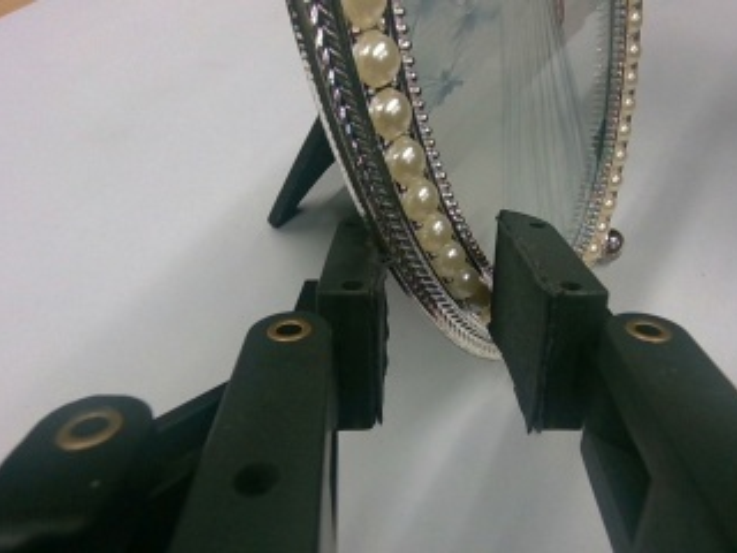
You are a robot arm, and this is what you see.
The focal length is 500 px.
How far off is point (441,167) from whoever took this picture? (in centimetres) 9.1 centimetres
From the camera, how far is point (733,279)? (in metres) 0.167 metres
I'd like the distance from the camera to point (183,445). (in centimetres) 6.9 centimetres
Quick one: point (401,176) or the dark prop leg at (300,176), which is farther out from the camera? The dark prop leg at (300,176)
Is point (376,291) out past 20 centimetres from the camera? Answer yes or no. No
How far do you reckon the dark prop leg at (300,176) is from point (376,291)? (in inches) 4.2 inches
